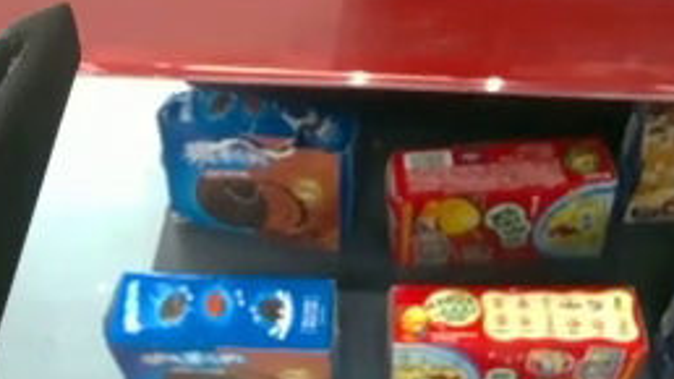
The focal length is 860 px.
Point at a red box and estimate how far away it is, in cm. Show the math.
Position in the image: (495, 343)
Edges: (393, 346), (646, 346)
Apparent span = 646 - 393 = 253 px
Actual span: about 14.6 cm
Distance = focal length * actual span / apparent span = 860 * 14.6 / 253 = 49.6 cm
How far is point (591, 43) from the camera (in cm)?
25.0
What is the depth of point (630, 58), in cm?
25.1
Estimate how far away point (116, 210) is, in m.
1.254
